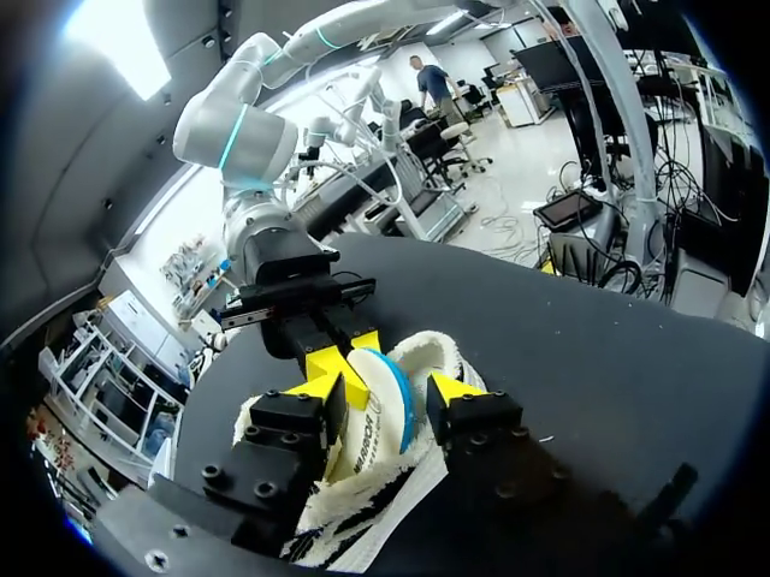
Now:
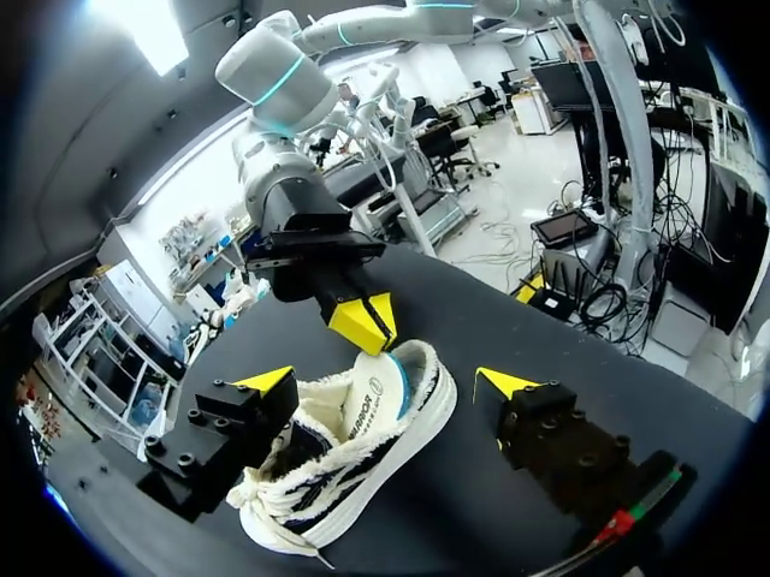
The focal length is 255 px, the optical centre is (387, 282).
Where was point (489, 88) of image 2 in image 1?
[473, 86]
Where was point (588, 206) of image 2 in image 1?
[589, 185]
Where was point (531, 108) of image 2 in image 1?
[517, 100]
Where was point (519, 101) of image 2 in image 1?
[504, 94]
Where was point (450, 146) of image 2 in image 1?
[441, 146]
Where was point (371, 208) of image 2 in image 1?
[368, 216]
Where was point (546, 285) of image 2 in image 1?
[557, 272]
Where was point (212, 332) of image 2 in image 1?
[215, 355]
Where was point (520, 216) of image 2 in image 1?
[520, 208]
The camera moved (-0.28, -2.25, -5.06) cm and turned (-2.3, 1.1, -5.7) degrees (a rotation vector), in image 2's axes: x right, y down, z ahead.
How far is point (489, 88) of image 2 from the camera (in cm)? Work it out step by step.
Same point in image 1: (473, 86)
Lens distortion: too large to triangulate
Estimated depth ~ 453.4 cm
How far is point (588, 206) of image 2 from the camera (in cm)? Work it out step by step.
Same point in image 1: (589, 185)
Lens distortion: too large to triangulate
Estimated depth ~ 81.5 cm
